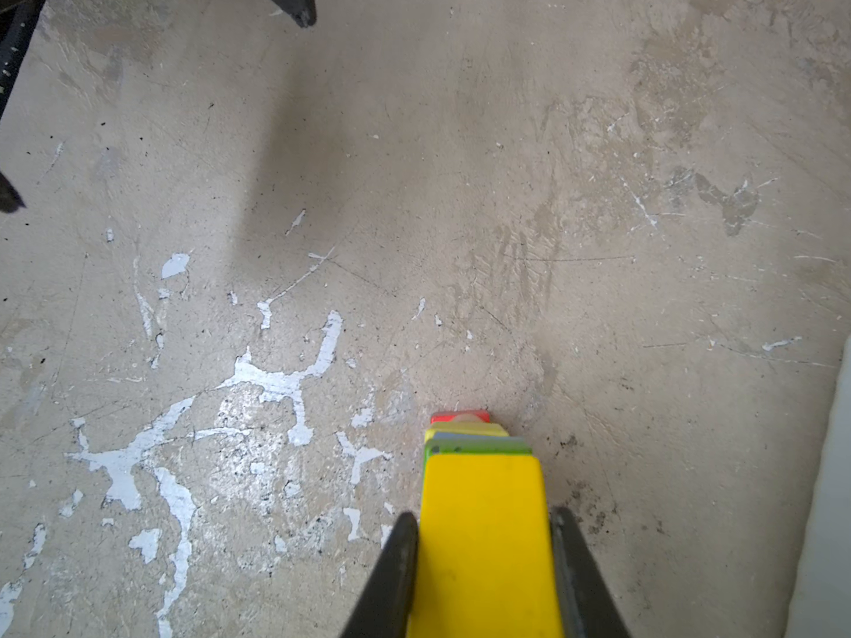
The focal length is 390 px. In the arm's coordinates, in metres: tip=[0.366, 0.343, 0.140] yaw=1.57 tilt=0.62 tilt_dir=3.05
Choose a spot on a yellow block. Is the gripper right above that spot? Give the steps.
Yellow block: pixel (485, 615)
Spot straight below the gripper: (470, 537)
Gap right in the image: about 0.002 m
Gap up in the image: about -0.007 m
Image right, in the arm's axes = (cos(yaw), sin(yaw)) = (cos(1.57), sin(1.57)) = (0.001, 1.000)
Image up, in the arm's axes = (-sin(yaw), cos(yaw)) = (-1.000, 0.001)
Move = gap right * image right + gap up * image up = 0.002 * (0.001, 1.000) + (-0.007) * (-1.000, 0.001) = (0.007, 0.002) m
New position = tip + move = (0.366, 0.343) + (0.007, 0.002) = (0.373, 0.345) m
Length of the move = sqrt(0.007^2 + 0.002^2) = 0.007 m
Lined up (within 0.02 m)? 0.007 < 0.02, so yes
